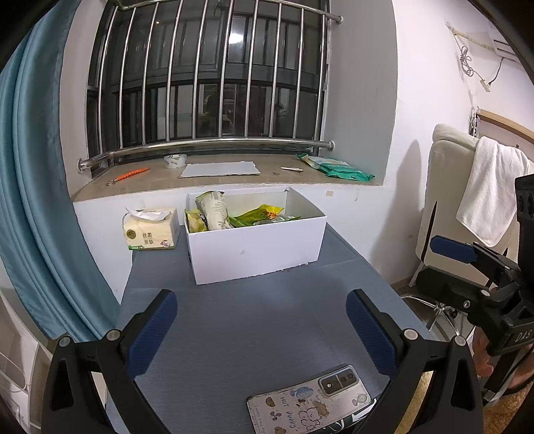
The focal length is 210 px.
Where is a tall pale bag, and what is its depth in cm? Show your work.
Pixel: (213, 208)
Endpoints: (201, 214), (227, 208)
Apparent size = sqrt((227 - 201)^2 + (214 - 208)^2) = 27 px
Actual size: about 5.6 cm
Depth = focal length * actual size / apparent size = 210 * 5.6 / 27 = 43.6 cm
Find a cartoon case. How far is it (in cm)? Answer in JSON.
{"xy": [310, 402], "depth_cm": 19.2}
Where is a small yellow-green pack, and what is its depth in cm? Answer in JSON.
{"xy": [195, 221], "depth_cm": 40.5}
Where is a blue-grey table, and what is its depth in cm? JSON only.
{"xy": [253, 320], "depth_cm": 32.7}
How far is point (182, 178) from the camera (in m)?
0.619
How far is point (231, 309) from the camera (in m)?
0.342
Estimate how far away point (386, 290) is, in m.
0.395
